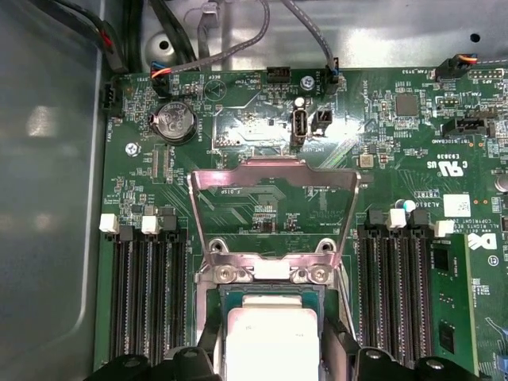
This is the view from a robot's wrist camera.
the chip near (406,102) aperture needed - 0.011 metres
